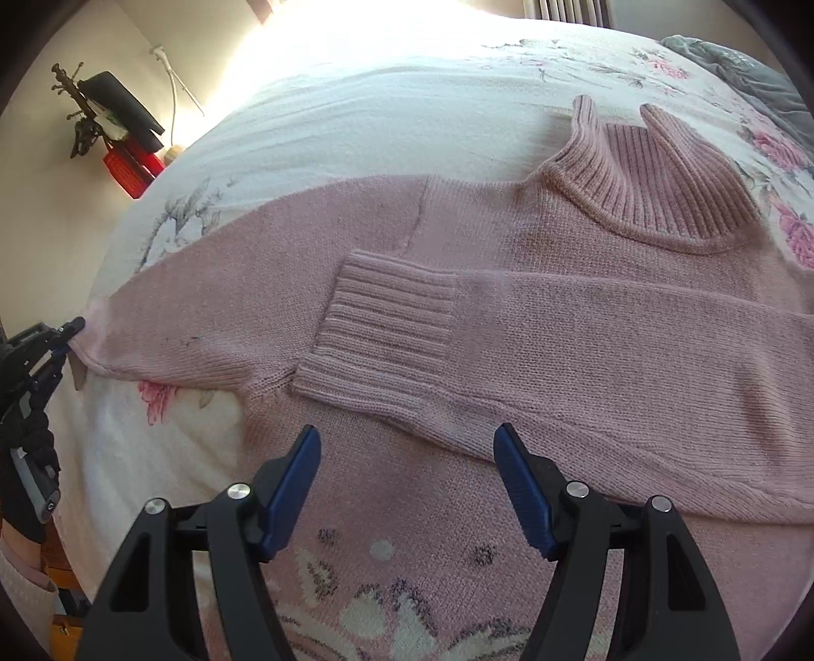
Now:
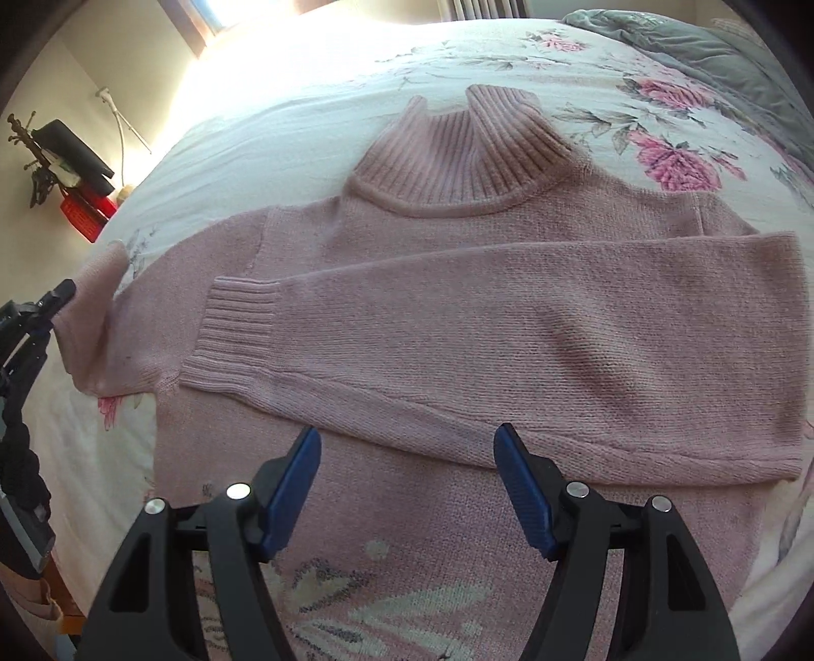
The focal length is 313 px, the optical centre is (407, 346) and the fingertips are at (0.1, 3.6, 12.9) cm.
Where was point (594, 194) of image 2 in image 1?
[767, 259]
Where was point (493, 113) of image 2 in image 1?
[683, 144]
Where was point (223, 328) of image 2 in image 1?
[366, 322]
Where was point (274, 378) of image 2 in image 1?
[458, 403]
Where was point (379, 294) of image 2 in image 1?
[600, 319]
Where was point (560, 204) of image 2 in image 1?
[747, 263]
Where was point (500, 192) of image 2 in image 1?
[703, 236]
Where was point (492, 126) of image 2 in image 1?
[688, 161]
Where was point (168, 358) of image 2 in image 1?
[266, 350]
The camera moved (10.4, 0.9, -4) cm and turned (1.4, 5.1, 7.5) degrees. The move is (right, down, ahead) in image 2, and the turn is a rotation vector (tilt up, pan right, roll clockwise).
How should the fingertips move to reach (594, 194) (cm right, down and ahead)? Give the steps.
Same point in image 1: (767, 259)
Lens distortion: too large to triangulate
Depth by eye ≈ 15.0 cm
Right of the camera ≈ 11.5 cm
Down from the camera ≈ -9.3 cm
From the fingertips = (right, down, depth) - fingertips = (11.5, -9.3, 15.0) - (0.1, 3.6, 12.9) = (11.4, -12.9, 2.1) cm
Would the fingertips close on that exact spot? no
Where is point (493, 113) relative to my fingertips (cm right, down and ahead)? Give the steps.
Same point in image 1: (683, 144)
Lens distortion: too large to triangulate
Depth by eye ≈ 18.5 cm
Right of the camera ≈ 6.7 cm
Down from the camera ≈ -18.0 cm
From the fingertips = (right, down, depth) - fingertips = (6.7, -18.0, 18.5) - (0.1, 3.6, 12.9) = (6.6, -21.6, 5.6) cm
Would the fingertips close on that exact spot? no
